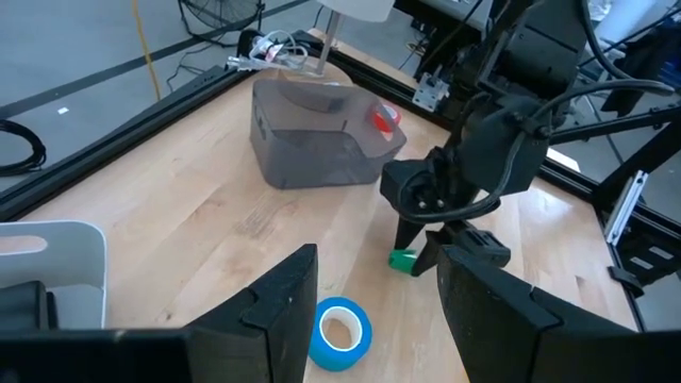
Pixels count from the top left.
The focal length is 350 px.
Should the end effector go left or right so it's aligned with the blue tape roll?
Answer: Left.
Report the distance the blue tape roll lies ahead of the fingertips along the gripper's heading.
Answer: 5.4 inches.
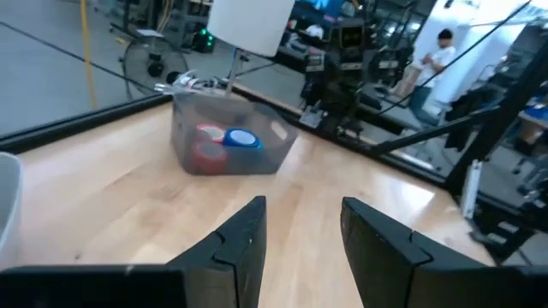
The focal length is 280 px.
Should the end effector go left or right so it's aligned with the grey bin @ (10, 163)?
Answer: Left.
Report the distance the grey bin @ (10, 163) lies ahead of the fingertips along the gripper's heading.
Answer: 4.4 inches.
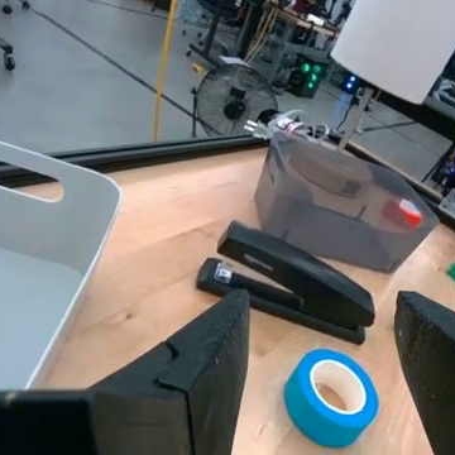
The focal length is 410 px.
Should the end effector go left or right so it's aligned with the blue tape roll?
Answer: Right.
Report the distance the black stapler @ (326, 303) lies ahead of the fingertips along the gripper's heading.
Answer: 8.2 inches.
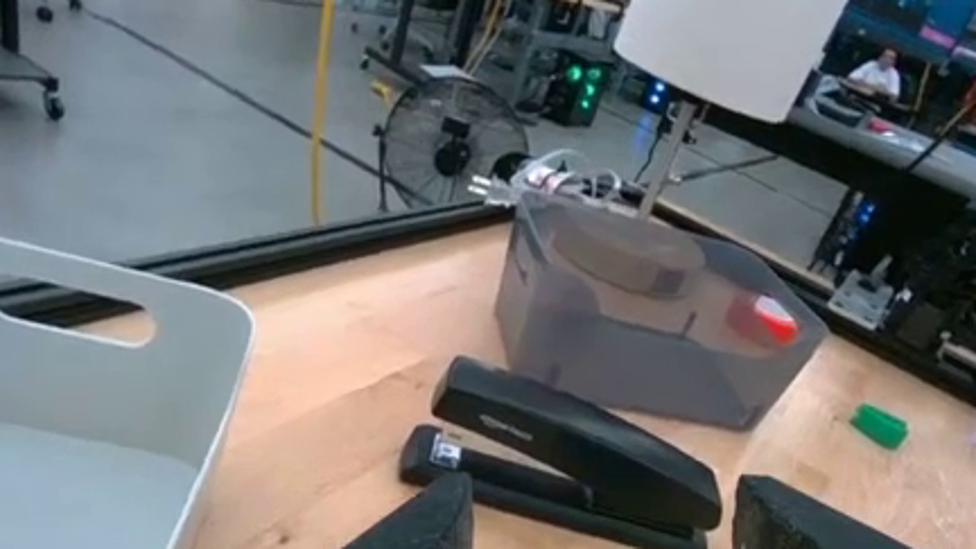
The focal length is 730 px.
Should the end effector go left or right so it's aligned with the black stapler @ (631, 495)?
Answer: Right.
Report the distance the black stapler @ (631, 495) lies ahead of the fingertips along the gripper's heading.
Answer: 8.2 inches.
